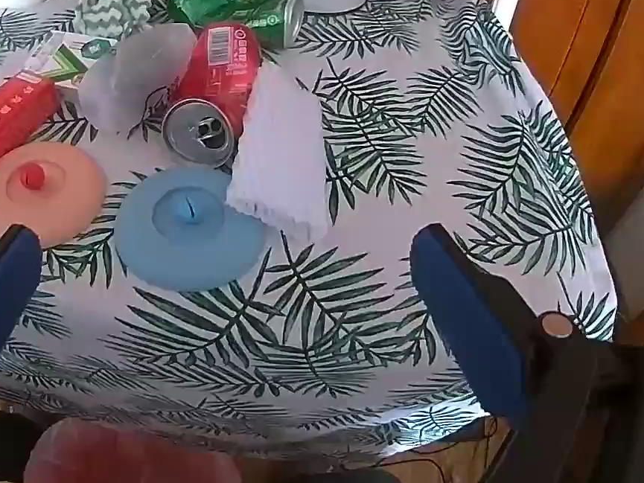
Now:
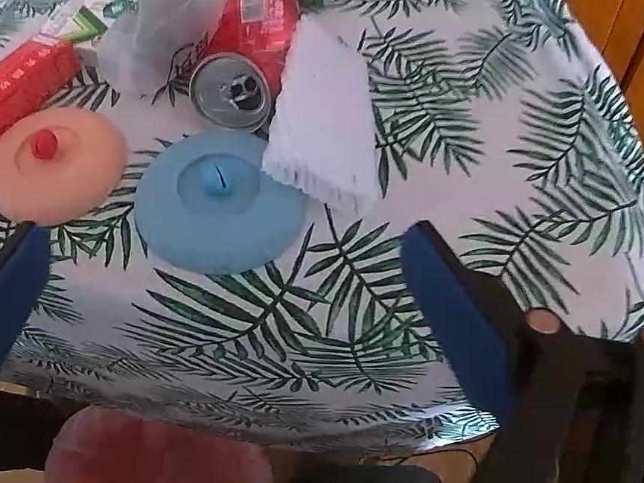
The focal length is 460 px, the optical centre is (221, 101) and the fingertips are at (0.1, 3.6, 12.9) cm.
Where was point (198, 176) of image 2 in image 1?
[171, 207]
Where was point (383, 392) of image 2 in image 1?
[337, 396]
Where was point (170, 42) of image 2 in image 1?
[145, 85]
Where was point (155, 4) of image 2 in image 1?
[131, 50]
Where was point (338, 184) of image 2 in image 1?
[292, 215]
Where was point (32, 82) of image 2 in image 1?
[18, 117]
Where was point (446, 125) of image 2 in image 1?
[392, 159]
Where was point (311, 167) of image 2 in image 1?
[269, 200]
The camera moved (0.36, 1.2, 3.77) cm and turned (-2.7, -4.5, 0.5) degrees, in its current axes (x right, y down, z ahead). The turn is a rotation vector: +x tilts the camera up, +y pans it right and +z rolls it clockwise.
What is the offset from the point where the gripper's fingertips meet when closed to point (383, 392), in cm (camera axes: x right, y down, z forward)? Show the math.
In image 1: (337, 396)
Lens distortion: too large to triangulate
Estimated depth ≈ 24.3 cm
Right of the camera ≈ 10.6 cm
Down from the camera ≈ 19.0 cm
Offset = (right, down, depth) - fingertips = (10.6, 19.0, 24.3) - (0.1, 3.6, 12.9) = (10.5, 15.4, 11.4) cm
Is that point where the fingertips would close? no
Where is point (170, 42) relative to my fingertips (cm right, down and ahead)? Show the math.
In image 1: (145, 85)
Lens distortion: small
Without the rotation = (145, 85) rotated by (2.7, 4.5, -0.5) degrees = (181, 64)
Disparity in y = 64 - 42 = 22 px
Pixels from centre = 64 - 101 = -37 px
Depth = (focal length * move down - pixels from centre * move ahead) / disparity = (460 * 1.2 - (-37) * 3.77) / 22 = (552 - (-139.49)) / 22 = 691.49 / 22 = 31.4 cm
Right of the camera = (x - centre x) * depth / focal length = (170 - 221) * 31.4 / 460 = -3.5 cm
Down from the camera = (y - centre y) * depth / focal length = (42 - 101) * 31.4 / 460 = -4.0 cm
Offset = (right, down, depth) - fingertips = (-3.5, -4.0, 31.4) - (0.1, 3.6, 12.9) = (-3.6, -7.6, 18.5) cm
Is that point where the fingertips would close? no
